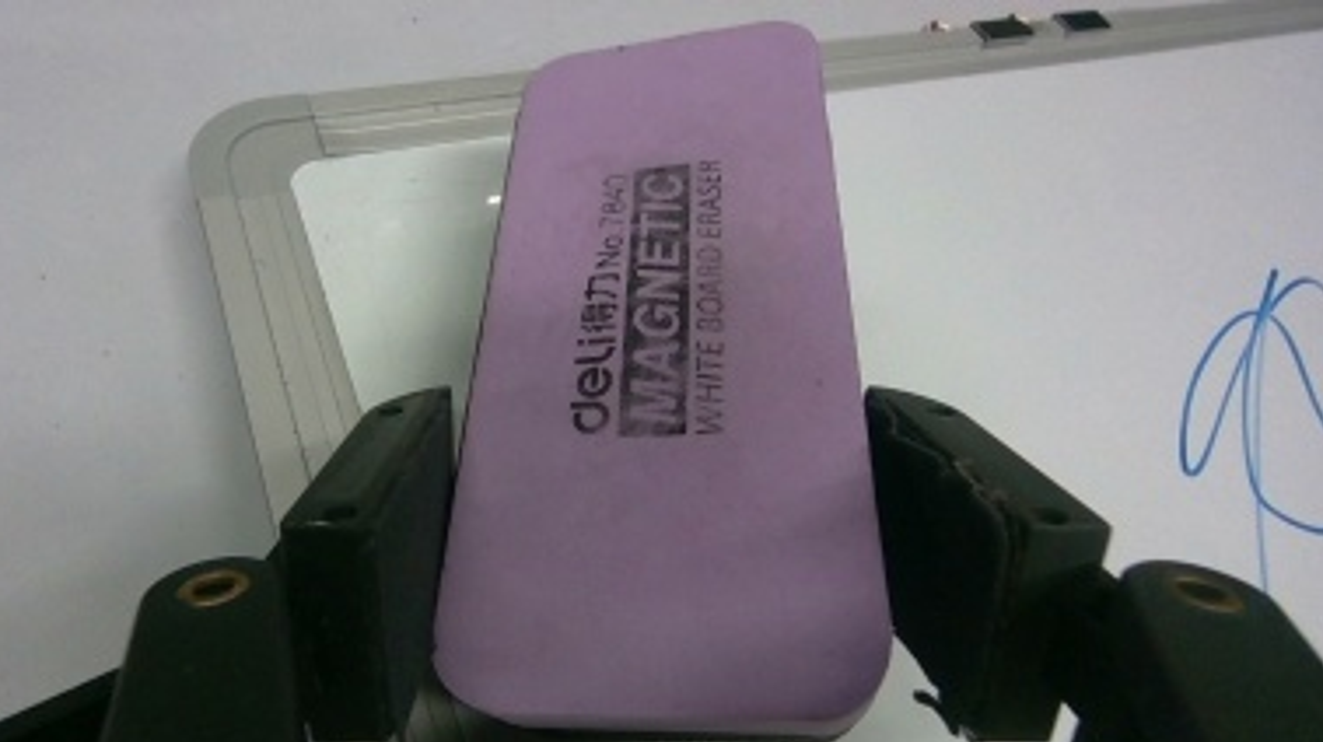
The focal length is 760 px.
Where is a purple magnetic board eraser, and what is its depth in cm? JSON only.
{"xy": [663, 603], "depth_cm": 8.0}
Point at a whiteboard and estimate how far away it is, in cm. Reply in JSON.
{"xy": [1083, 201], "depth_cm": 19.1}
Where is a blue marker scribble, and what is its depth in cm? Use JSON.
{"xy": [1261, 323], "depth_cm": 18.0}
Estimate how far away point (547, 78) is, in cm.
11.9
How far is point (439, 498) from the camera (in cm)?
8.7
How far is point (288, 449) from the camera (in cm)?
12.1
